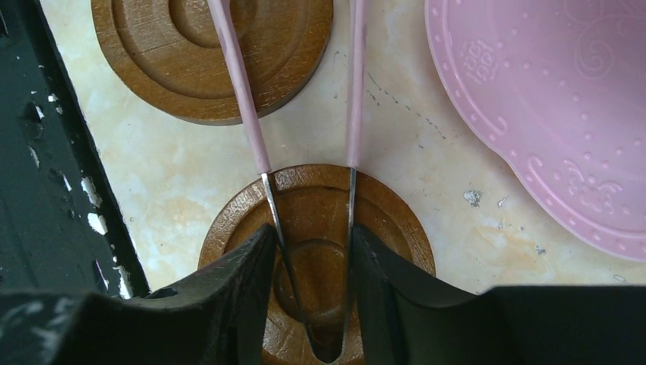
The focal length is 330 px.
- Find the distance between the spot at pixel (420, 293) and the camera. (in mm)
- around 73 mm
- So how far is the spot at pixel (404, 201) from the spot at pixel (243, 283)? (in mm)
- around 98 mm
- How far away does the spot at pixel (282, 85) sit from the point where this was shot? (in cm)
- around 15.1 cm
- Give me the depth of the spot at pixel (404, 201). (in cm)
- around 16.1 cm
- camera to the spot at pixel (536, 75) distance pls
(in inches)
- around 6.2 in
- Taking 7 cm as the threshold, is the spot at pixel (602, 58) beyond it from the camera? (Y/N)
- Y
